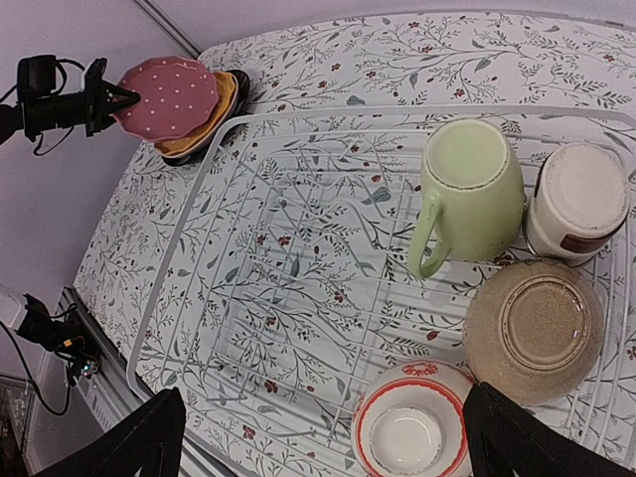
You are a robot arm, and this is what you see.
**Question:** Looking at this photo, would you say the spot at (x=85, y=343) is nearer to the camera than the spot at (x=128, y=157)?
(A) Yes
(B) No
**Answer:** (A)

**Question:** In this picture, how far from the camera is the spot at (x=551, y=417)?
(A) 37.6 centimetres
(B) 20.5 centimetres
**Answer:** (B)

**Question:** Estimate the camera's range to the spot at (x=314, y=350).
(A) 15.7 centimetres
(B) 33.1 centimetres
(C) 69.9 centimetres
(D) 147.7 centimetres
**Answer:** (B)

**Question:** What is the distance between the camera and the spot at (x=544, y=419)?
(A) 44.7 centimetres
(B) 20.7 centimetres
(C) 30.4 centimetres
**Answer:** (B)

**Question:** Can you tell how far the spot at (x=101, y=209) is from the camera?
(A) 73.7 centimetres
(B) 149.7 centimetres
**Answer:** (A)

